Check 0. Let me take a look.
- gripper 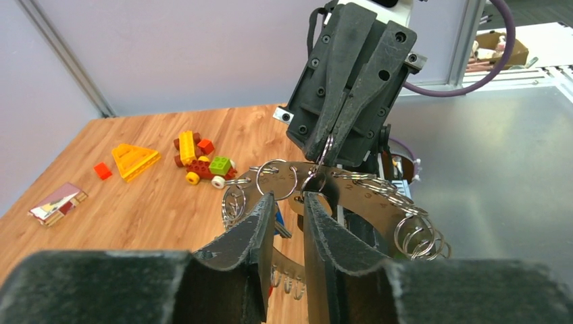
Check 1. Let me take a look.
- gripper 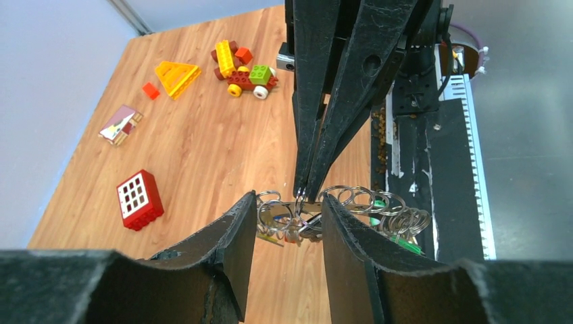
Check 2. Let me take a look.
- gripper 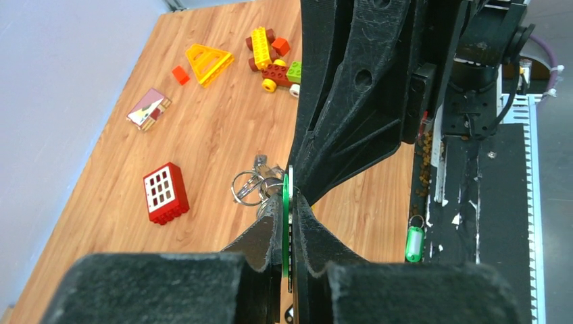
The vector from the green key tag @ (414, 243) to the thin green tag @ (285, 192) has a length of 12.9 inches.
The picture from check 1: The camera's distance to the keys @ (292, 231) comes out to 7.1 inches.
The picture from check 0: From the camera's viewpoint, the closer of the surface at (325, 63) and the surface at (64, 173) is the surface at (325, 63).
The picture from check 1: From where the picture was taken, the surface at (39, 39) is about 25.6 inches away.
